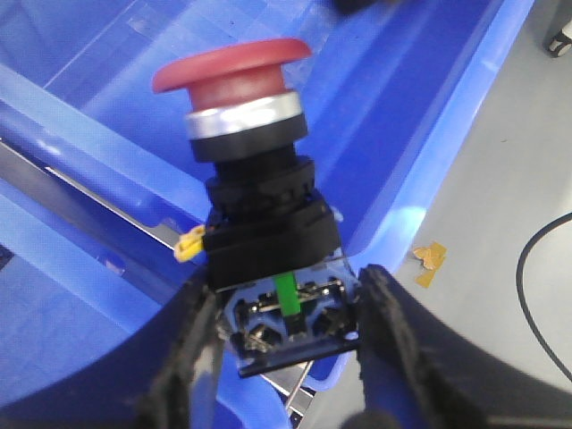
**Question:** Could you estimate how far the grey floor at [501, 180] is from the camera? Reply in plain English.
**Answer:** Roughly 1280 mm.

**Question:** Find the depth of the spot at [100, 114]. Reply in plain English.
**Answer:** 381 mm or so.

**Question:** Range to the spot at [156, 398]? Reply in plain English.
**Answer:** Depth: 63 mm.

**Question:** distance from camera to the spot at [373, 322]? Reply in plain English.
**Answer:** The spot at [373, 322] sits about 101 mm away.

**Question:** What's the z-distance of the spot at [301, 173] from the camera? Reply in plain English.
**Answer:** I'd say 106 mm.

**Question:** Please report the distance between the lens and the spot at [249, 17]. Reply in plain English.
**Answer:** It's about 441 mm away.

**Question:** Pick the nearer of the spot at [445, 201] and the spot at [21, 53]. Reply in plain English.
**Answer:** The spot at [21, 53], it seems.

